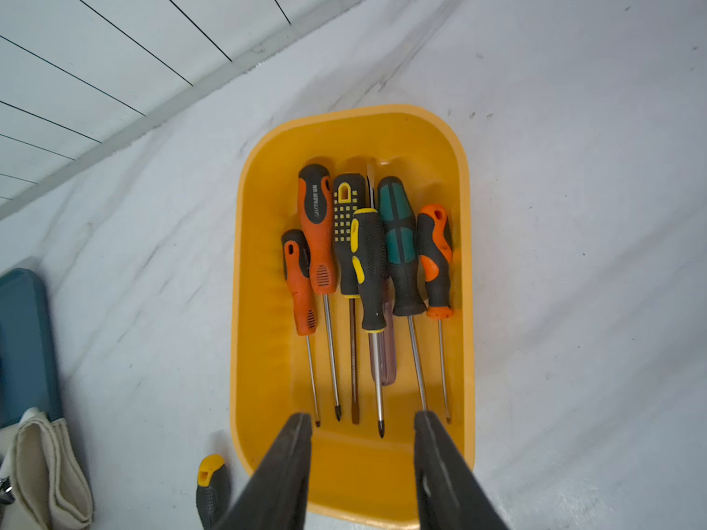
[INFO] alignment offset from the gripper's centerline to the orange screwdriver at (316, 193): Left 3.8 cm, then up 1.6 cm
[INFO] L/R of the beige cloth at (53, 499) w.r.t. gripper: Left
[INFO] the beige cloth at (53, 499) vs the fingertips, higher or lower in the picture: Lower
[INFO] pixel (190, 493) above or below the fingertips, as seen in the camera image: Below
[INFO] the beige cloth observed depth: 31.4 cm
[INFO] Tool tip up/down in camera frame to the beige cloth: Down
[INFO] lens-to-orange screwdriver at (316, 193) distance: 24.6 cm
